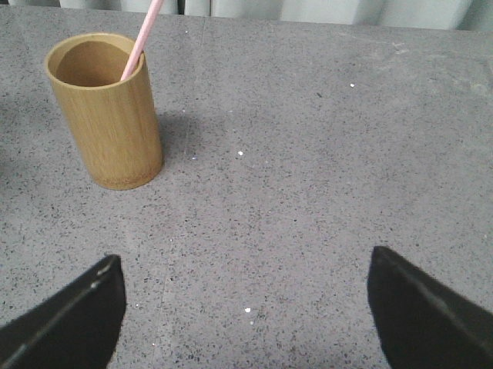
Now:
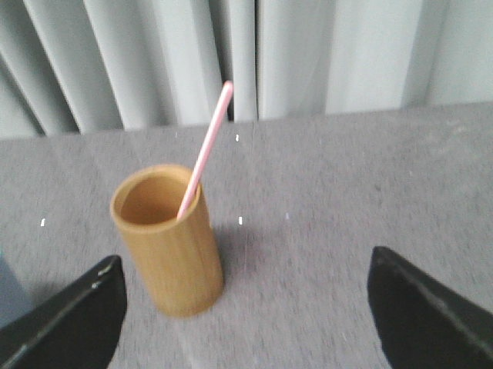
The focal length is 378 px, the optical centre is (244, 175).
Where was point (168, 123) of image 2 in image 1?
[111, 8]
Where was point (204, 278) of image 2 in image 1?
[143, 151]
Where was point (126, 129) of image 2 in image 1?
[63, 7]
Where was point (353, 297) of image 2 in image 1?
[283, 183]
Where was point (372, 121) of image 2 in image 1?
[324, 32]
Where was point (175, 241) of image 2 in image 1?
[114, 102]
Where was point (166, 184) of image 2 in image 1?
[107, 50]
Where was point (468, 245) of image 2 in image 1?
[390, 149]
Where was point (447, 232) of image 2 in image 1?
[374, 137]
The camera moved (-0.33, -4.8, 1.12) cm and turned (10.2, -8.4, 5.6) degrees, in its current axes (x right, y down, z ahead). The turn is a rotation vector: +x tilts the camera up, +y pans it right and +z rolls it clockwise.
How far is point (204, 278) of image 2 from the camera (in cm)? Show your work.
Match in image 1: (143, 151)
Lens distortion: small
With the camera's turn undone = (143, 151) rotated by (-10.2, 8.4, -5.6) degrees = (202, 225)
Parallax in y = 225 - 278 = -53 px
Pixels from centre = 225 - 175 = 50 px
Depth = (focal length · move down - pixels from centre · move ahead) / parallax = (378 · (-4.8) - 50 · 1.12) / (-53) = (-1814.4 - 56) / (-53) = -1870.4 / (-53) = 35.3 cm
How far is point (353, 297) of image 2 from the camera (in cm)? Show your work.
Match in image 1: (283, 183)
Lens distortion: small
With the camera's turn undone = (283, 183) rotated by (-10.2, 8.4, -5.6) degrees = (346, 246)
Parallax in y = 246 - 297 = -51 px
Pixels from centre = 246 - 175 = 71 px
Depth = (focal length · move down - pixels from centre · move ahead) / parallax = (378 · (-4.8) - 71 · 1.12) / (-51) = (-1814.4 - 79.52) / (-51) = -1893.92 / (-51) = 37.1 cm
